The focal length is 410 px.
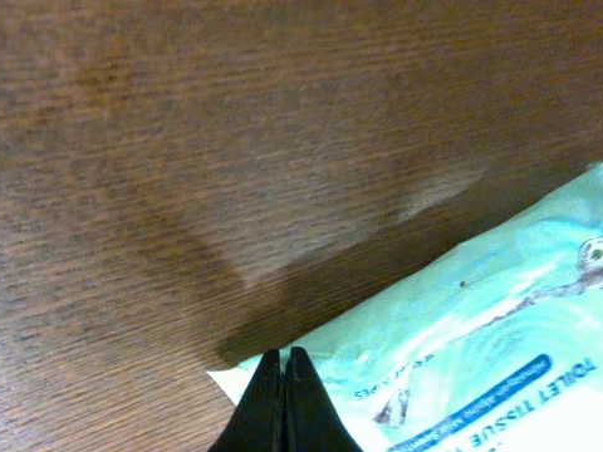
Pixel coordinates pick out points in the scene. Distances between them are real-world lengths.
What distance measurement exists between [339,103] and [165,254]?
5.4 centimetres

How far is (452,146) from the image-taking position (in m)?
0.12

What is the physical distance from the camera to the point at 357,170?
10.6cm

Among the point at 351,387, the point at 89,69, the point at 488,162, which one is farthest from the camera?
the point at 488,162

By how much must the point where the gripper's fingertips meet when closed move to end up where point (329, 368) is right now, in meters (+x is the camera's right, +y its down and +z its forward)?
(0.011, 0.002, 0.008)

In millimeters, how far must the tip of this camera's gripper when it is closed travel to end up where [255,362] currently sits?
19

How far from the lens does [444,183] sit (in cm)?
11.9

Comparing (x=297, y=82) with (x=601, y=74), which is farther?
(x=601, y=74)

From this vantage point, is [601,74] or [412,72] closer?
[412,72]

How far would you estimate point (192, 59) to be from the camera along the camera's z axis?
8.1 centimetres

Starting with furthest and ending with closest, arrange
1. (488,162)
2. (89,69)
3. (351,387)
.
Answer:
(488,162) → (351,387) → (89,69)

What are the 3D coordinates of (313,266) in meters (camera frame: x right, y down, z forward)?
(0.003, 0.011, 0.111)

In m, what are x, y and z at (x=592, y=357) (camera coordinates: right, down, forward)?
(0.080, 0.036, 0.113)

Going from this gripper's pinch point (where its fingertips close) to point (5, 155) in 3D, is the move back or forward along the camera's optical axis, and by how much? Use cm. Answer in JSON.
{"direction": "back", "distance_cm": 2.2}

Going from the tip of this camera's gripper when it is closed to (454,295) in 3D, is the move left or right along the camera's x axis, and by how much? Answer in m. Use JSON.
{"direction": "right", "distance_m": 0.043}

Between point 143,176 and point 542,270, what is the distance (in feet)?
0.34

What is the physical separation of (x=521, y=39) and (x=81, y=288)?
0.422 ft

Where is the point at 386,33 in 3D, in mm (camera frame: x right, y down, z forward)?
(20, -45, 96)

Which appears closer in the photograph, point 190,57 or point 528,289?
point 190,57

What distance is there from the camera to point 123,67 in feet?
0.25

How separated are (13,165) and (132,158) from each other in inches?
0.84

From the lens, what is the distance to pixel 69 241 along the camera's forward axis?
83 mm

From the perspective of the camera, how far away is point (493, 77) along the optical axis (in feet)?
0.37

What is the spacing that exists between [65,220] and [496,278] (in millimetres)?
104

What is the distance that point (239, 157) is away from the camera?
0.09 metres

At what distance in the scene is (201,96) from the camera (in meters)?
0.08

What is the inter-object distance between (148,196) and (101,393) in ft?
0.17
